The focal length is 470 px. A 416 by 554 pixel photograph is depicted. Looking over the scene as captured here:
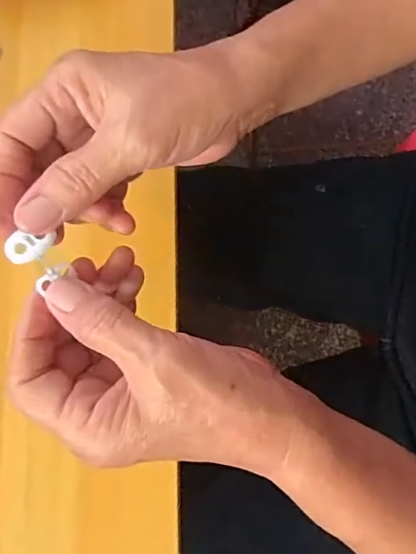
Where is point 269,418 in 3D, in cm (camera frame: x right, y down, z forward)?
(2.9, 6.0, 20.9)

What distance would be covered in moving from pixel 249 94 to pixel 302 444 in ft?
0.540

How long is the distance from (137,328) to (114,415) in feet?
0.120

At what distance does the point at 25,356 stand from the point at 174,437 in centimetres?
7.4

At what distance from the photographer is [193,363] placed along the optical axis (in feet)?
0.660

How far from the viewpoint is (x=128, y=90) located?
0.200 meters

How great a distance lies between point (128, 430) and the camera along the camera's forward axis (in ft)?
0.678

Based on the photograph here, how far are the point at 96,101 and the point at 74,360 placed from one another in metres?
0.121

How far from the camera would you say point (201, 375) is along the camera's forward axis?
20.1cm

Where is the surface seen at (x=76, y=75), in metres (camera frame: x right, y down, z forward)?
(-0.057, -0.091, 0.206)

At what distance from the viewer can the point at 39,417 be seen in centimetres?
21.3

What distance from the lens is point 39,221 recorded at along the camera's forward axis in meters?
0.216

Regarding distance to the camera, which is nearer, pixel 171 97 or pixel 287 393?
pixel 171 97

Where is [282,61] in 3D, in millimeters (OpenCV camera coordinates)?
(39, -111, 224)

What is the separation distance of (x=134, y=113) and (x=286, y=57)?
87 millimetres

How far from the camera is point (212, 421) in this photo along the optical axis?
20.4 cm

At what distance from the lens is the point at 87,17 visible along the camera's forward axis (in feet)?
1.189

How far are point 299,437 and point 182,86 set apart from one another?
16.5cm

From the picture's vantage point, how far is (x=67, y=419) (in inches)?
8.28
